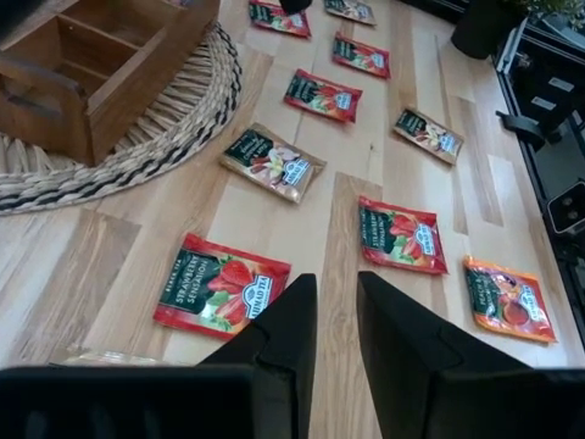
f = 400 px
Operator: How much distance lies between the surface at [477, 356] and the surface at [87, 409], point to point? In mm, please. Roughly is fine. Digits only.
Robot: 54
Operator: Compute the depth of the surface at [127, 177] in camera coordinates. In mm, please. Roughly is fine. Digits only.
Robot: 288
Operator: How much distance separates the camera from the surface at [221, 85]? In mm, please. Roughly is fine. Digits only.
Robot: 377
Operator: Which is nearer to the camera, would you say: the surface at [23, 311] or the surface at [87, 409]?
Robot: surface at [87, 409]
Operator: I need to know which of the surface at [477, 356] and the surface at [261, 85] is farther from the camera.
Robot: surface at [261, 85]
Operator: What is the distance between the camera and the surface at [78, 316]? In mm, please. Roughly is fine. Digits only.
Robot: 227
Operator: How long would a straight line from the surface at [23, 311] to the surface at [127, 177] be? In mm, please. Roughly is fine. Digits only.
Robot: 110
